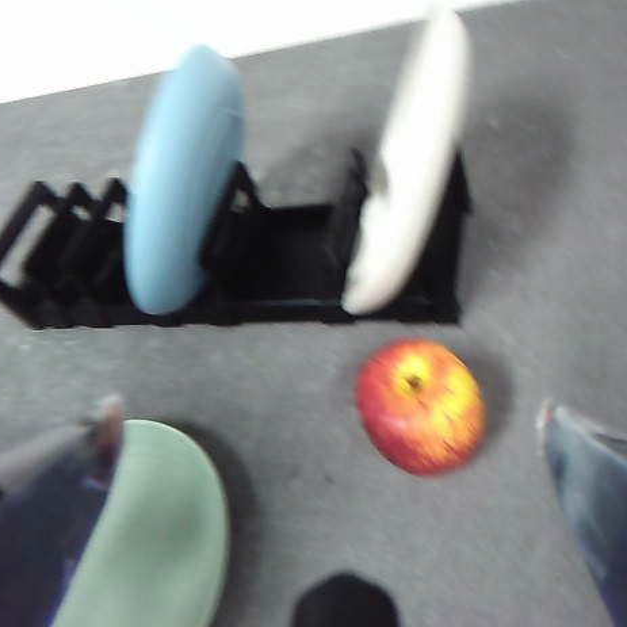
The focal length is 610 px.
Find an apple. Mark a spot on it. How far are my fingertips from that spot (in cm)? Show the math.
Where the fingertips would meet: at (335, 417), depth ≈ 13.4 cm
Apple: at (420, 402), depth ≈ 32.5 cm
Ahead = object depth - fingertip depth = 32.5 - 13.4 = 19.1 cm
Right of the fingertips ≈ 4.5 cm
Down from the fingertips ≈ 2.9 cm
Total distance = √(ahead² + right² + down²) = √(19.1² + 4.5² + 2.9²) = 19.8 cm
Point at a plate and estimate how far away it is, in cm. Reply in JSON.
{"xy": [156, 534], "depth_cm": 40.0}
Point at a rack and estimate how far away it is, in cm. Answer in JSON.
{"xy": [271, 270], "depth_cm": 50.9}
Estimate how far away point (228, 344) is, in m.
0.481
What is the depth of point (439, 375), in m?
0.331
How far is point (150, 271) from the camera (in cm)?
38.4
